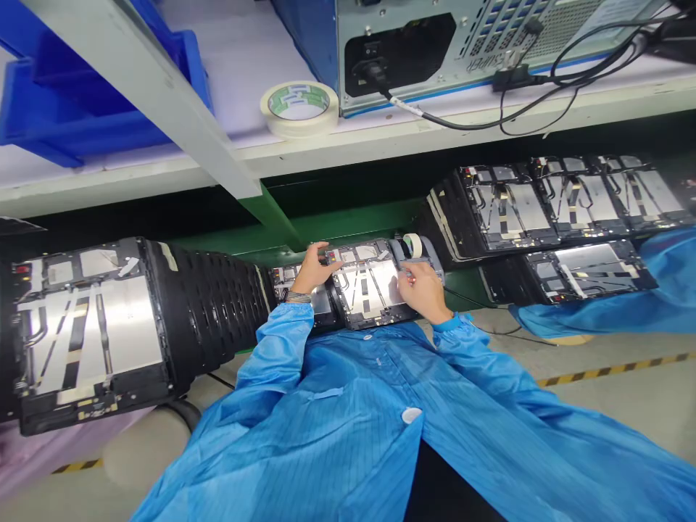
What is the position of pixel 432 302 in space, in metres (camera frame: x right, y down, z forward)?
(0.148, 0.096, 0.406)

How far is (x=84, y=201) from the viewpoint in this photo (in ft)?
1.00

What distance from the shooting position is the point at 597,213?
0.49 m

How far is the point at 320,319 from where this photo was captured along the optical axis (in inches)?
24.47

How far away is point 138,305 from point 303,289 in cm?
24.1

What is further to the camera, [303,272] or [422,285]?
[303,272]

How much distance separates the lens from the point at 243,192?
0.32 meters

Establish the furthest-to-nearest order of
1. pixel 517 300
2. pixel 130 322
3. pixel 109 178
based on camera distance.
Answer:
pixel 517 300, pixel 109 178, pixel 130 322

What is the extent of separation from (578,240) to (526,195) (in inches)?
6.04

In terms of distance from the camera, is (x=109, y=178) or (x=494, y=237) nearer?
(x=109, y=178)

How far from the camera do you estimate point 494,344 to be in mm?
1395

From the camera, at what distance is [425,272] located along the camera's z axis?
1.430 ft

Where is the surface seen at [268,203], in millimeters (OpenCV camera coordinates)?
(-134, -128, 377)

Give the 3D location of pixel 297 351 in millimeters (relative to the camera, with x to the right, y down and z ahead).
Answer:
(-88, 207, 387)

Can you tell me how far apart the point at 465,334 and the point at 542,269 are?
31.1 cm

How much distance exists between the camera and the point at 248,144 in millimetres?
301

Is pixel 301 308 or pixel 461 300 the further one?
pixel 461 300

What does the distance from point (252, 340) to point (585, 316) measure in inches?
43.29

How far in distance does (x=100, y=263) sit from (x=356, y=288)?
0.41 m

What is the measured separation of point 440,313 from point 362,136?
383 millimetres

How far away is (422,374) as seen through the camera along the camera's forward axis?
0.927ft

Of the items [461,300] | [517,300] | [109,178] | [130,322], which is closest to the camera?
[130,322]

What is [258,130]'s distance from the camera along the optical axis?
31.1 centimetres
